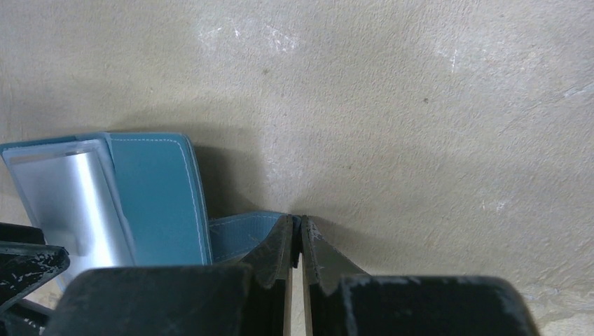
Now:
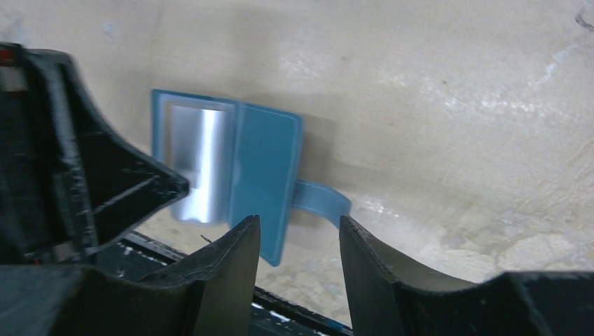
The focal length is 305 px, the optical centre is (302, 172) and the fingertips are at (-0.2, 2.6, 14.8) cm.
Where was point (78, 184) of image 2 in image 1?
out of view
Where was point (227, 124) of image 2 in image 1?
[99, 166]
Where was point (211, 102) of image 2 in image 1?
[70, 144]
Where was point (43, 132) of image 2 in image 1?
out of view
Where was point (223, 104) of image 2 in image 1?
[86, 142]
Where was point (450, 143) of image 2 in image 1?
[440, 191]
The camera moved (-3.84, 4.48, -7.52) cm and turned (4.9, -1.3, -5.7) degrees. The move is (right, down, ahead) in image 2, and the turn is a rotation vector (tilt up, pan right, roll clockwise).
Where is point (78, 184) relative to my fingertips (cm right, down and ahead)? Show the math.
In image 1: out of view, so can't triangulate
Depth by eye ≈ 14.5 cm
Right of the camera ≈ -10.8 cm
Down from the camera ≈ 0.6 cm
From the fingertips = (right, down, depth) − fingertips = (-10.8, 0.6, 14.5) − (-0.2, 2.6, 14.8) = (-10.6, -2.0, -0.3) cm
Is that point where the fingertips would close? no
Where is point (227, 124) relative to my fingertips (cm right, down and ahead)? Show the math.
In image 1: (99, 166)
Lens distortion: small
Without the rotation = (99, 166) rotated by (-4.9, 1.3, 5.7) degrees = (109, 172)
Shift in x = 109 − 227 = -118 px
Pixels from centre = 109 − 302 = -193 px
Depth = (focal length × move right − pixels from centre × move ahead) ÷ shift = (305 × (-3.84) − (-193) × (-7.52)) ÷ (-118) = (-1171.2 − 1451.36) ÷ (-118) = -2622.56 ÷ (-118) = 22.2 cm
Right of the camera = (x − centre x) × depth ÷ focal length = (227 − 302) × 22.2 ÷ 305 = -5.5 cm
Down from the camera = (y − centre y) × depth ÷ focal length = (124 − 172) × 22.2 ÷ 305 = -3.5 cm
From the fingertips = (right, down, depth) − fingertips = (-5.5, -3.5, 22.2) − (-0.2, 2.6, 14.8) = (-5.3, -6.1, 7.4) cm
Is that point where the fingertips would close? no
